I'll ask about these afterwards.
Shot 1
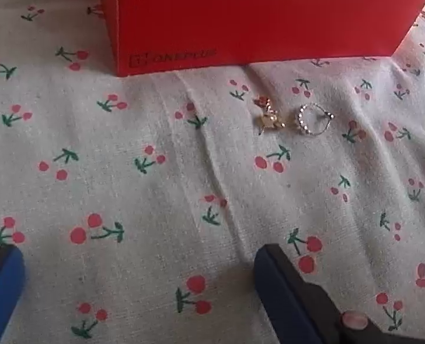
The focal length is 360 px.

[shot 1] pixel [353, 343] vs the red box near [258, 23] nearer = pixel [353, 343]
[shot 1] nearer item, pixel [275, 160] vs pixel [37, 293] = pixel [37, 293]
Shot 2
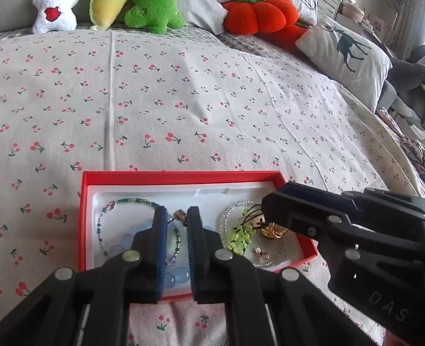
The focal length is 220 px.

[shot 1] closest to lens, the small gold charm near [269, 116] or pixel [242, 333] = pixel [242, 333]
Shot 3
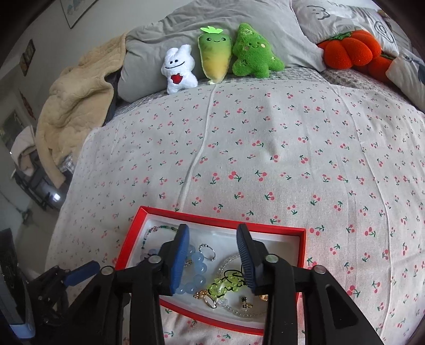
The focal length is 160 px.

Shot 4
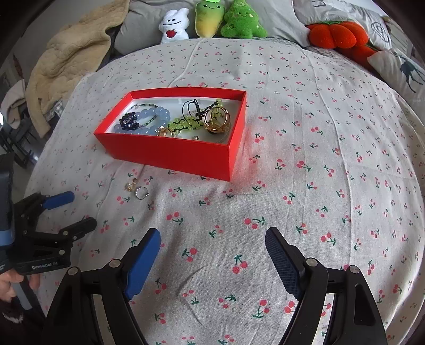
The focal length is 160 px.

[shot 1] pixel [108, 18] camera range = 15 cm
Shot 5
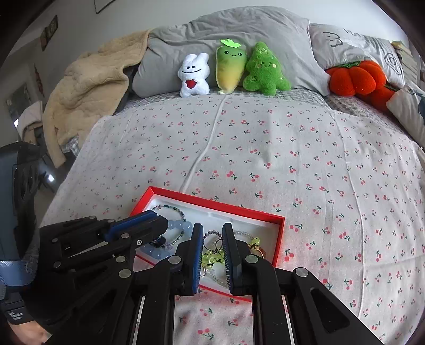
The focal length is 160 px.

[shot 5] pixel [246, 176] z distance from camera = 25 cm
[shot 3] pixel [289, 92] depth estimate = 27 cm
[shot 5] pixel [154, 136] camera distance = 38 cm
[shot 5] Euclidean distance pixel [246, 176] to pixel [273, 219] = 10 cm
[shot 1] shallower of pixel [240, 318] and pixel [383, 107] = pixel [240, 318]
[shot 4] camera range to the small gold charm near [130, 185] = 19 cm
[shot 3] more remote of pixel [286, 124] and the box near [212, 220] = pixel [286, 124]
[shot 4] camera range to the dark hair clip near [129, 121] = 17 cm
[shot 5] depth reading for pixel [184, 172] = 29 cm
